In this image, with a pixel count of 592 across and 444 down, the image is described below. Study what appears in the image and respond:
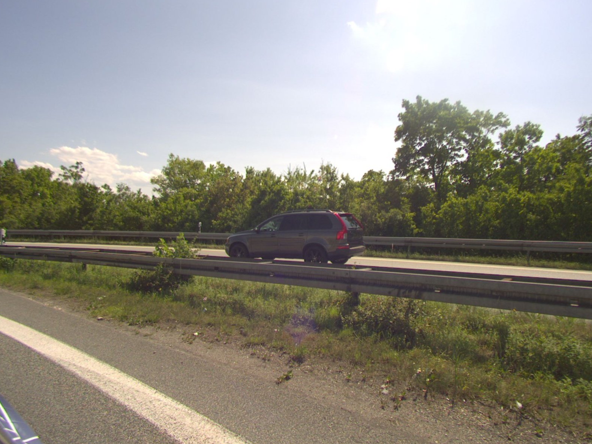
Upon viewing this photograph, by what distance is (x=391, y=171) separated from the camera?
19534mm

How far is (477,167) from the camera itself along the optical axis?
20961 mm

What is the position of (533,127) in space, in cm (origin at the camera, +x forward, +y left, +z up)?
(1774, -1131, 437)

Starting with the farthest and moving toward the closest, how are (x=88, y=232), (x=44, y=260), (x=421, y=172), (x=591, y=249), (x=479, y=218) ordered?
(x=88, y=232) → (x=421, y=172) → (x=479, y=218) → (x=591, y=249) → (x=44, y=260)

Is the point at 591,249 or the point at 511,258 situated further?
the point at 511,258

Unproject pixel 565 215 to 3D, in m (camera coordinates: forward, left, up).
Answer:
(13.10, -9.48, 0.21)

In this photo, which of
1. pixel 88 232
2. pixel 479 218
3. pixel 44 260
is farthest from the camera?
pixel 88 232

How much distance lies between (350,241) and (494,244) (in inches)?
226

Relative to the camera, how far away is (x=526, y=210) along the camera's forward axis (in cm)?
1403

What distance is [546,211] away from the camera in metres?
13.9

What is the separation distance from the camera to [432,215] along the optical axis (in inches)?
667

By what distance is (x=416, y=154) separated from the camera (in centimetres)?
2284

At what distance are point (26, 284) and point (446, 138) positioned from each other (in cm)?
2056

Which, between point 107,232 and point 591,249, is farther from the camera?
point 107,232

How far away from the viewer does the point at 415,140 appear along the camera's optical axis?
22.6 metres

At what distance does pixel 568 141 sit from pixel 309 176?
14.4 m

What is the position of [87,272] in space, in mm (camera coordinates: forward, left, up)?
(9798, 5455, -1272)

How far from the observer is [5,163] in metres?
37.8

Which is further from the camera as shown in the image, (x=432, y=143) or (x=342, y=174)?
(x=432, y=143)

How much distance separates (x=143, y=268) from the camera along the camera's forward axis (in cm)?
810

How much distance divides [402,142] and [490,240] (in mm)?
10670

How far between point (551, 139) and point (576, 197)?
26.1 feet

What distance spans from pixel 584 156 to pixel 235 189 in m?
18.8
